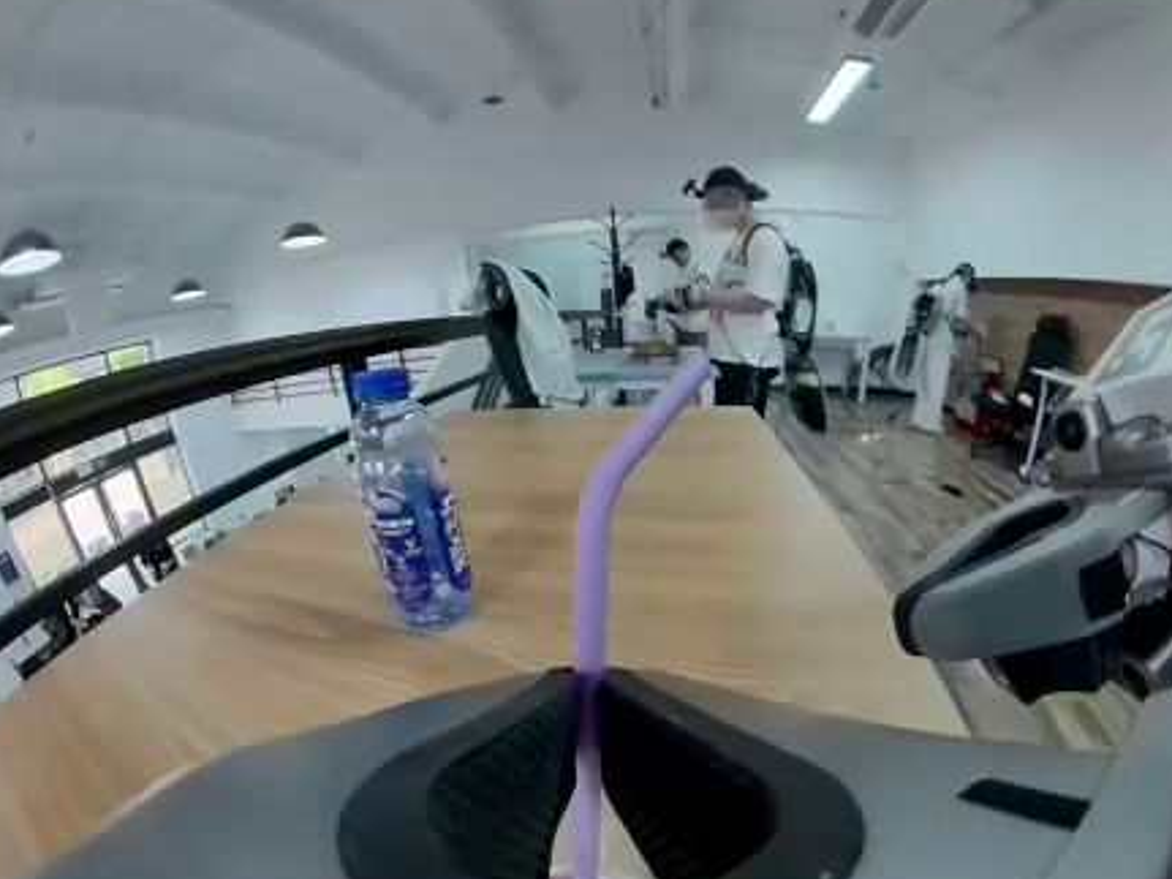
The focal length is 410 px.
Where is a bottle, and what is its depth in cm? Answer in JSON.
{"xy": [401, 466], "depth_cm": 27.9}
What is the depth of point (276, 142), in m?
3.261
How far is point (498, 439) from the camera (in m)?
0.851
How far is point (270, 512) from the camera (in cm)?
57.0
